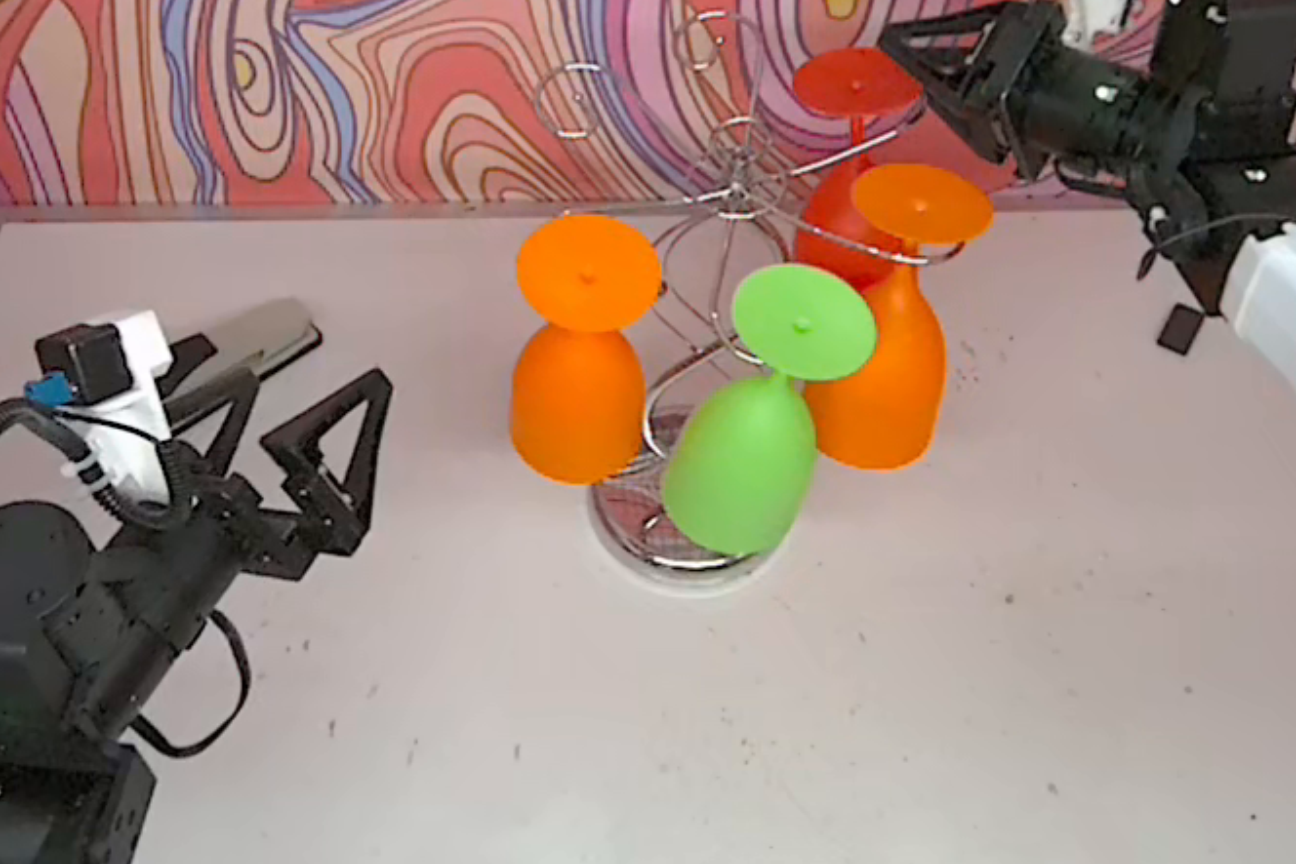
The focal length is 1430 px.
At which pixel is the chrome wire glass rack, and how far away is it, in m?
(697, 84), 1.199 m
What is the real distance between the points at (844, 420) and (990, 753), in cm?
25.7
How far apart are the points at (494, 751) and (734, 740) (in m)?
0.156
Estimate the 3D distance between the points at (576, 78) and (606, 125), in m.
0.053
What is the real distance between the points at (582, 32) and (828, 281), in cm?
48.0
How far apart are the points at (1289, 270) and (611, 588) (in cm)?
52.1
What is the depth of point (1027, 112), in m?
0.776
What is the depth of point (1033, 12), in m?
0.762
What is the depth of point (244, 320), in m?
1.138
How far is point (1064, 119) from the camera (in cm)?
76.5
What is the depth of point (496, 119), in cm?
121.8
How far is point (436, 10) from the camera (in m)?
1.132
